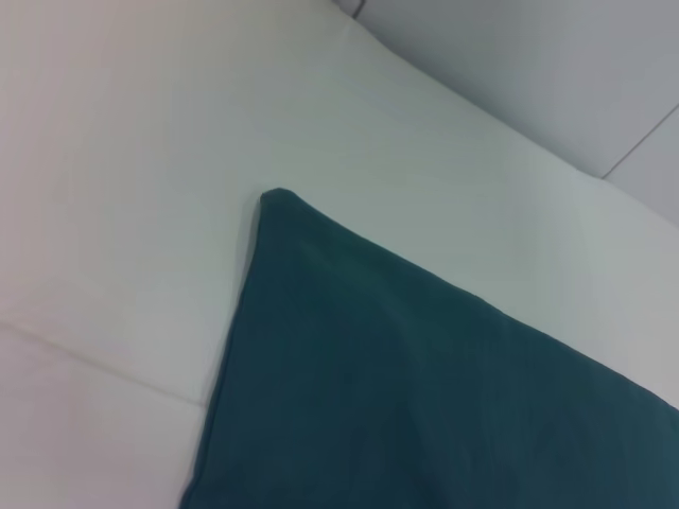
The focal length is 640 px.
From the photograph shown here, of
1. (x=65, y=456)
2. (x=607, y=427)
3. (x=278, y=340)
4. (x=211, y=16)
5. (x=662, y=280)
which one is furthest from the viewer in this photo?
(x=662, y=280)

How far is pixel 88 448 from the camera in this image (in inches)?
9.89

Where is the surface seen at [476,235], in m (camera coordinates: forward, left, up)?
(0.535, -0.119, 0.018)

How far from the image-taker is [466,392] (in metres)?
0.389

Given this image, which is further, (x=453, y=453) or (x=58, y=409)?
(x=453, y=453)

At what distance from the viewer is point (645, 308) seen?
2.008ft

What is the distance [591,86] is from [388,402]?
541 millimetres

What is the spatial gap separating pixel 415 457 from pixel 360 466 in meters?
0.037

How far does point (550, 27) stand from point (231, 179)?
18.02 inches

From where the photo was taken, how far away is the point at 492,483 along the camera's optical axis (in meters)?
0.351

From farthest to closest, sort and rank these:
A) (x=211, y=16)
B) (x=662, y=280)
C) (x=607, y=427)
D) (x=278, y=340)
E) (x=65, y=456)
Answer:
1. (x=662, y=280)
2. (x=211, y=16)
3. (x=607, y=427)
4. (x=278, y=340)
5. (x=65, y=456)

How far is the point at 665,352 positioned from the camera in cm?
57.0

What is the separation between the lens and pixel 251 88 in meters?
0.505

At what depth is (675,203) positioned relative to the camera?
825 millimetres

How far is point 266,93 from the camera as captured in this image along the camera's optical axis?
513mm

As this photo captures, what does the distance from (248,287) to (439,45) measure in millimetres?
475

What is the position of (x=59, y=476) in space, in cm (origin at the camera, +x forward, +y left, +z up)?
(23.9, 10.0, -8.0)

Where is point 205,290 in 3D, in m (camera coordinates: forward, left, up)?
(0.338, 0.066, -0.017)

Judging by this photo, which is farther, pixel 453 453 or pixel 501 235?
pixel 501 235

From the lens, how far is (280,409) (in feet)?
1.011

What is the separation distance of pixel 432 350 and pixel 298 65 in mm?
303

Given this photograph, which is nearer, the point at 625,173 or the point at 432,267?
the point at 432,267

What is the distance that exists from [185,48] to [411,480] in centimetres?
35.3
